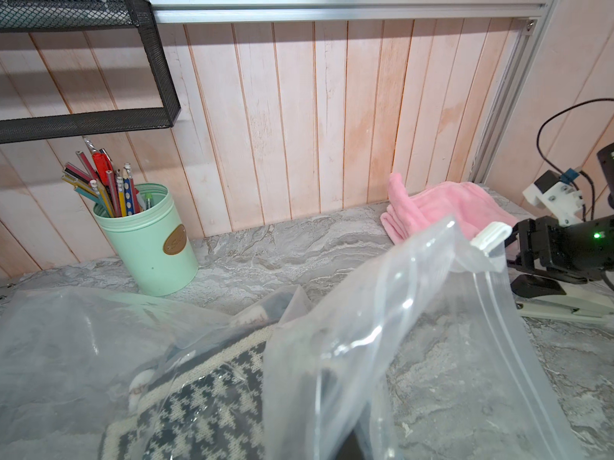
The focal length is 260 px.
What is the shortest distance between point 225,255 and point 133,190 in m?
0.196

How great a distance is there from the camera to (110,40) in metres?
0.401

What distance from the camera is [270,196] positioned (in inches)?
23.19

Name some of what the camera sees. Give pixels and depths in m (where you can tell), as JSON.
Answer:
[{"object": "houndstooth knit textile", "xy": [202, 406]}, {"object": "cream stapler", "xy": [569, 304], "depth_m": 0.364}, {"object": "white slider clip", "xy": [490, 235]}]

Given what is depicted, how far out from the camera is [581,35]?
47.1 cm

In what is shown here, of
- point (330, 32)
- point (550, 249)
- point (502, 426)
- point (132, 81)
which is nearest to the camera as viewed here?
point (502, 426)

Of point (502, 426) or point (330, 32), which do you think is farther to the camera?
point (330, 32)

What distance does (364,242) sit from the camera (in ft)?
1.748

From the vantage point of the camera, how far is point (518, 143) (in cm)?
60.8

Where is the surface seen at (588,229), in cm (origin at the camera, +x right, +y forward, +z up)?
(34.5, 30.0, 0.1)

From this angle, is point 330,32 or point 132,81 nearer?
point 132,81

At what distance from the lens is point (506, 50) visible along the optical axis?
1.849 ft

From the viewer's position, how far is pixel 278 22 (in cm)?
43.8

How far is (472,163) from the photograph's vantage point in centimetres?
70.3

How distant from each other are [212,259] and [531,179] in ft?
2.434

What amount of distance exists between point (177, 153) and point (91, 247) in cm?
26.0

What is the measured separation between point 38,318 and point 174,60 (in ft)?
1.472

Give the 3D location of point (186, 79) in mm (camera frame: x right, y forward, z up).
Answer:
(-199, 445, 234)
